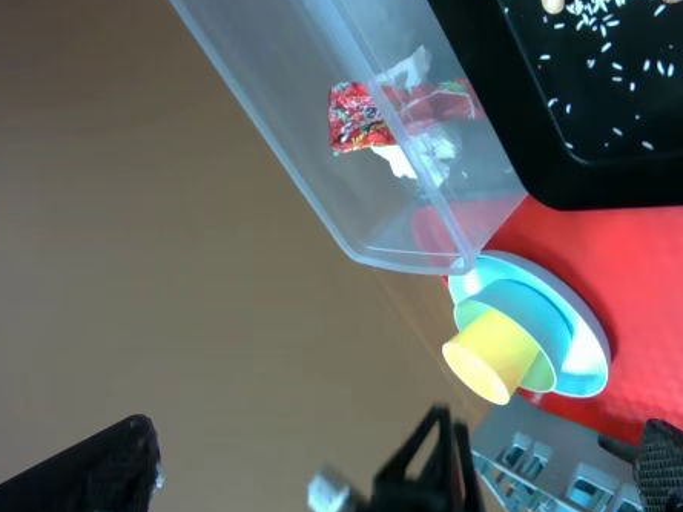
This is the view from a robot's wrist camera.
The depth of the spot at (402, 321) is 77.2 cm.
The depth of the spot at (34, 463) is 58.0 cm.
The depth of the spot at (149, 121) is 61.3 cm.
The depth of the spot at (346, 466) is 73.7 cm.
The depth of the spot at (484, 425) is 62.0 cm.
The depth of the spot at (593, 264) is 36.8 cm.
